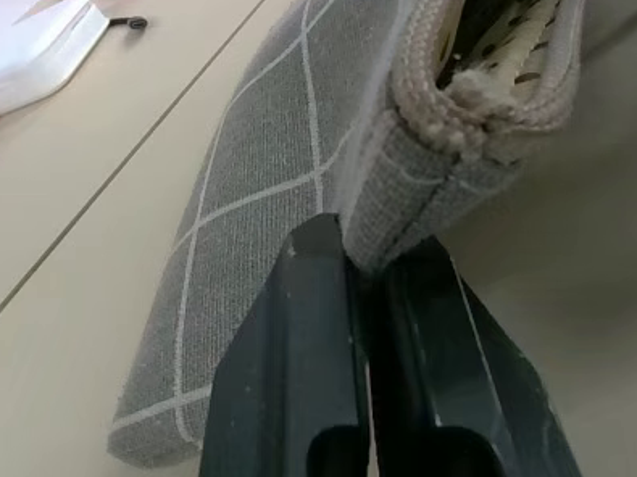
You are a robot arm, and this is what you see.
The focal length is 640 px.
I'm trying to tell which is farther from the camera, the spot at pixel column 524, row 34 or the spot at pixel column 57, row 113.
The spot at pixel column 57, row 113.

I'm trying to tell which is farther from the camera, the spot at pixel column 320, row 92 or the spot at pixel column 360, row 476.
The spot at pixel column 320, row 92.

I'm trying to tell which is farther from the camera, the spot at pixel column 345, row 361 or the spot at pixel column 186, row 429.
The spot at pixel column 186, row 429.

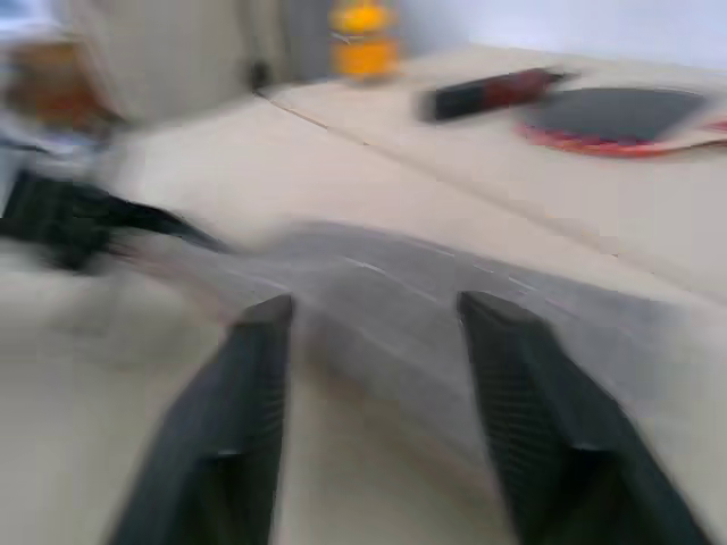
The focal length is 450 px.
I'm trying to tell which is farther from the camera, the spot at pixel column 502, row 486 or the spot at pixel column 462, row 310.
The spot at pixel column 462, row 310.

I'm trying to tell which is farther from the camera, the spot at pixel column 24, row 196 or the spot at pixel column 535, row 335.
The spot at pixel column 24, row 196.

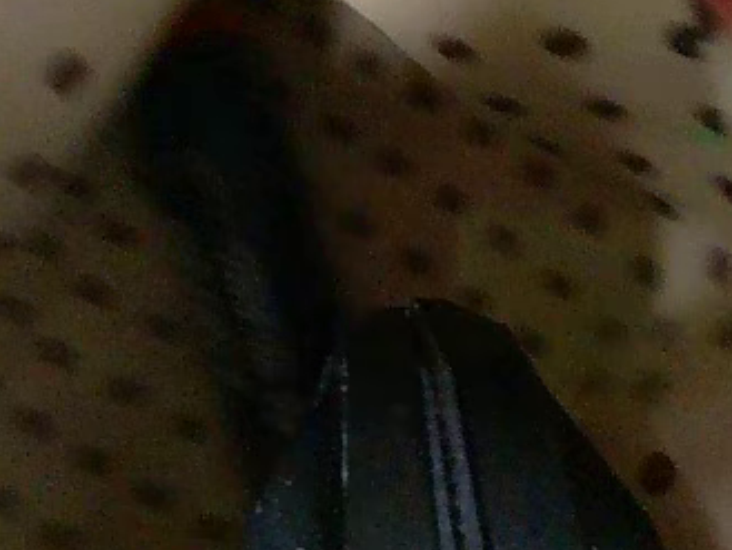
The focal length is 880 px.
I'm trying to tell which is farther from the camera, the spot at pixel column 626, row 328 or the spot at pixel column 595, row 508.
The spot at pixel column 626, row 328.

